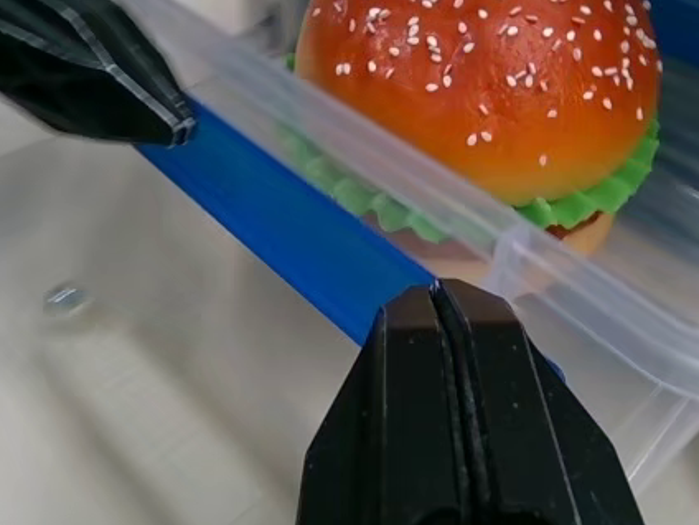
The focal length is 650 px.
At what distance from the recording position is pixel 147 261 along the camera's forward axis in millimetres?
232

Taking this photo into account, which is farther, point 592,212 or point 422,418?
point 592,212

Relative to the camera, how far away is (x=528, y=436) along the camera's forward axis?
0.200 ft

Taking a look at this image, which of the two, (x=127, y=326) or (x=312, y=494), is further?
(x=127, y=326)

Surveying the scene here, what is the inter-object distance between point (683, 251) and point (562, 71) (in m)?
0.080

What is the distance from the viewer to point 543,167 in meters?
0.155

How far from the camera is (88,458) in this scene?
0.179 meters

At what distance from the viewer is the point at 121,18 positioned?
0.427 feet

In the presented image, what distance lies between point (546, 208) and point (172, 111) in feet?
0.298

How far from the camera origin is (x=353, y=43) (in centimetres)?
16.0

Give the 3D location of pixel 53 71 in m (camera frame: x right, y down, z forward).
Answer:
(-0.054, -0.035, 0.123)

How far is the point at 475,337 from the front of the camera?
7.2 centimetres

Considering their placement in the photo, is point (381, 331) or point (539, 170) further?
point (539, 170)

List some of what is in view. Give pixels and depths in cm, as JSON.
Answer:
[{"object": "blue clip strip", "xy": [289, 236], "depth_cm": 13.8}]

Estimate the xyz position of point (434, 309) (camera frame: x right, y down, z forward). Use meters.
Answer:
(0.011, 0.006, 0.082)

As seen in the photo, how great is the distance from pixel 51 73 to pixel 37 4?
0.042 feet

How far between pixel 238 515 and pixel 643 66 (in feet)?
0.510

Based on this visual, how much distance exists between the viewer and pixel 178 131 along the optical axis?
4.99 inches
